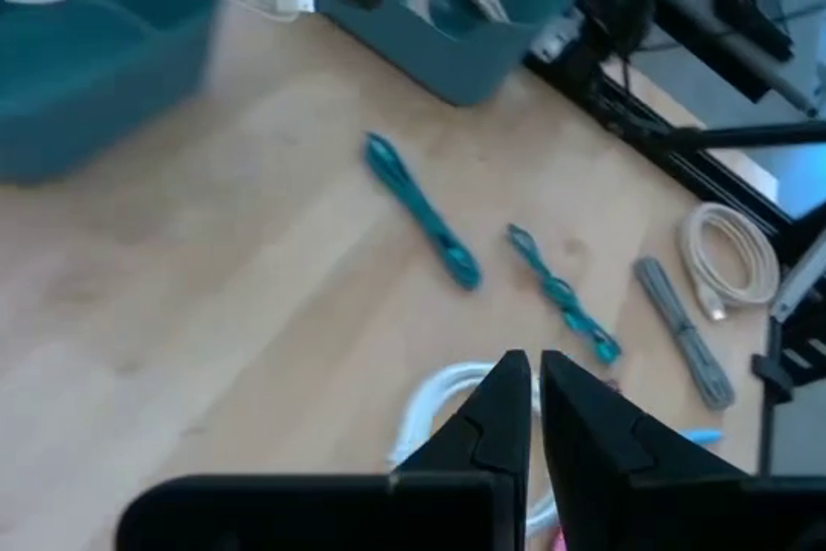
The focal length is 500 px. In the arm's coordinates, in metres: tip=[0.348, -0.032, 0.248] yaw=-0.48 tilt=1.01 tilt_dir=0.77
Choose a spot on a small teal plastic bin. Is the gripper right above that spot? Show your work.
Small teal plastic bin: at (136, 69)
Where the gripper would land: (315, 517)
Error right in the picture: about -0.172 m
Error up in the picture: about 0.242 m
Picture right, in the arm's axes = (cos(yaw), sin(yaw)) = (cos(-0.48), sin(-0.48)) = (0.887, -0.462)
Picture up, in the arm's axes = (-sin(yaw), cos(yaw)) = (0.462, 0.887)
Move = error right * picture right + error up * picture up = -0.172 * (0.887, -0.462) + 0.242 * (0.462, 0.887) = (-0.041, 0.294) m
Target = tip + move = (0.348, -0.032) + (-0.041, 0.294) = (0.307, 0.262) m
Length of the move = sqrt((-0.041)^2 + 0.294^2) = 0.297 m
Lined up (within 0.02 m)? 0.297 >= 0.02, so no
